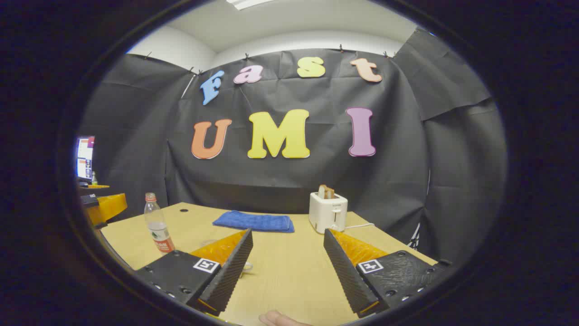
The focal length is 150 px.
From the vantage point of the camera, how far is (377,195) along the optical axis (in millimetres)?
712

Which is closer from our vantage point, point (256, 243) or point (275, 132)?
point (256, 243)

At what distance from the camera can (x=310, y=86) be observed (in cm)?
72.1

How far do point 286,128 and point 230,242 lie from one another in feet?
2.401

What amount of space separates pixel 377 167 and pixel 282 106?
0.642 m

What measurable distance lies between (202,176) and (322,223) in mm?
725

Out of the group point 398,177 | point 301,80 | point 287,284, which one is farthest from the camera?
point 301,80

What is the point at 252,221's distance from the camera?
639 millimetres

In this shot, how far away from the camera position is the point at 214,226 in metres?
0.562

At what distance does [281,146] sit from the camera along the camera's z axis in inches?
30.15

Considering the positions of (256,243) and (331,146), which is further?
(331,146)

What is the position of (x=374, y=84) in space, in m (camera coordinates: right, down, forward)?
(0.532, -0.631, 0.614)

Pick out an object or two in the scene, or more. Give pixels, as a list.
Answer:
- bottle (156, 224)

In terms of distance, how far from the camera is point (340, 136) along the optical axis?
2.287ft

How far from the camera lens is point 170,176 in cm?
76.4

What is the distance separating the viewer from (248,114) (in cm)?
78.5

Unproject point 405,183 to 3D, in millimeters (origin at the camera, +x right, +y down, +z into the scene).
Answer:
(669, 42, 646)

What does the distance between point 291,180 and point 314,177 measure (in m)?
0.118
